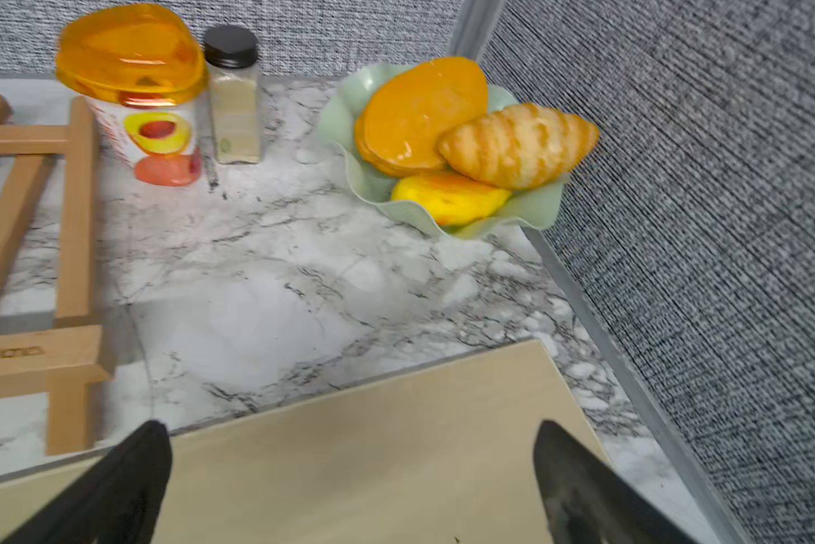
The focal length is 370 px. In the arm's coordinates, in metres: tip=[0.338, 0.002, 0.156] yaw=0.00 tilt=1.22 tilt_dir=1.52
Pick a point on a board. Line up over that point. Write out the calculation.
Board: at (379, 479)
Where the gripper would land: (315, 532)
Error right in the image ≈ 0.036 m
Error up in the image ≈ 0.025 m
Image right, in the arm's axes = (cos(yaw), sin(yaw)) = (cos(0.00), sin(0.00)) = (1.000, 0.000)
Image up, in the arm's axes = (-sin(yaw), cos(yaw)) = (0.000, 1.000)
Move = error right * image right + error up * image up = 0.036 * (1.000, 0.000) + 0.025 * (0.000, 1.000) = (0.036, 0.025) m
Target = tip + move = (0.338, 0.002) + (0.036, 0.025) = (0.374, 0.027) m
Length of the move = sqrt(0.036^2 + 0.025^2) = 0.044 m
Lined up already (within 0.02 m)? 0.044 >= 0.02, so no
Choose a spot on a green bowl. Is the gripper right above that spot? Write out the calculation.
Green bowl: at (531, 209)
Where the gripper would land: (315, 532)
Error right in the image ≈ 0.166 m
Error up in the image ≈ 0.209 m
Image right, in the arm's axes = (cos(yaw), sin(yaw)) = (cos(0.00), sin(0.00)) = (1.000, 0.000)
Image up, in the arm's axes = (-sin(yaw), cos(yaw)) = (0.000, 1.000)
Move = error right * image right + error up * image up = 0.166 * (1.000, 0.000) + 0.209 * (0.000, 1.000) = (0.166, 0.209) m
Target = tip + move = (0.338, 0.002) + (0.166, 0.209) = (0.504, 0.211) m
Length of the move = sqrt(0.166^2 + 0.209^2) = 0.267 m
Lined up (within 0.02 m)? 0.267 >= 0.02, so no
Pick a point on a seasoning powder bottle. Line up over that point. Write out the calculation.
Seasoning powder bottle: at (230, 47)
Where the gripper would land: (315, 532)
Error right in the image ≈ -0.097 m
Error up in the image ≈ 0.273 m
Image right, in the arm's axes = (cos(yaw), sin(yaw)) = (cos(0.00), sin(0.00)) = (1.000, 0.000)
Image up, in the arm's axes = (-sin(yaw), cos(yaw)) = (0.000, 1.000)
Move = error right * image right + error up * image up = -0.097 * (1.000, 0.000) + 0.273 * (0.000, 1.000) = (-0.097, 0.273) m
Target = tip + move = (0.338, 0.002) + (-0.097, 0.273) = (0.241, 0.275) m
Length of the move = sqrt((-0.097)^2 + 0.273^2) = 0.290 m
Lined up already (within 0.02 m)? 0.290 >= 0.02, so no
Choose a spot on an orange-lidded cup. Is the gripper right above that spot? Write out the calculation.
Orange-lidded cup: at (130, 54)
Where the gripper would land: (315, 532)
Error right in the image ≈ -0.156 m
Error up in the image ≈ 0.232 m
Image right, in the arm's axes = (cos(yaw), sin(yaw)) = (cos(0.00), sin(0.00)) = (1.000, 0.000)
Image up, in the arm's axes = (-sin(yaw), cos(yaw)) = (0.000, 1.000)
Move = error right * image right + error up * image up = -0.156 * (1.000, 0.000) + 0.232 * (0.000, 1.000) = (-0.156, 0.232) m
Target = tip + move = (0.338, 0.002) + (-0.156, 0.232) = (0.182, 0.234) m
Length of the move = sqrt((-0.156)^2 + 0.232^2) = 0.280 m
Lined up (within 0.02 m)? 0.280 >= 0.02, so no
